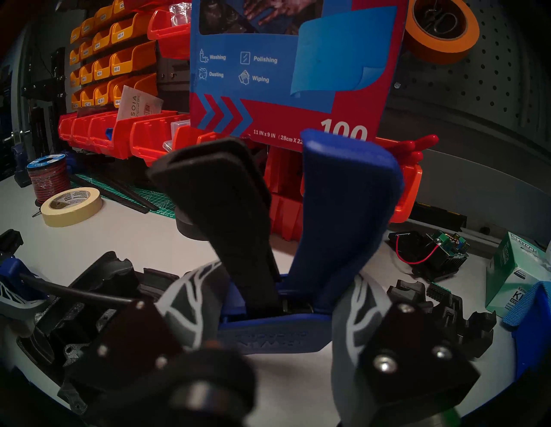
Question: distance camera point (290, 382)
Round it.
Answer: Looks like 15 centimeters.

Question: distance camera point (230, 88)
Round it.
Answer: Looks like 18 centimeters.

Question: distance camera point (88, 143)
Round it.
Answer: Looks like 36 centimeters.

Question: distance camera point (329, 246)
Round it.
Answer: Looks like 8 centimeters.

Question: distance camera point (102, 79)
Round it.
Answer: Looks like 50 centimeters.

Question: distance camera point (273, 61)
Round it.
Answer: Looks like 15 centimeters.

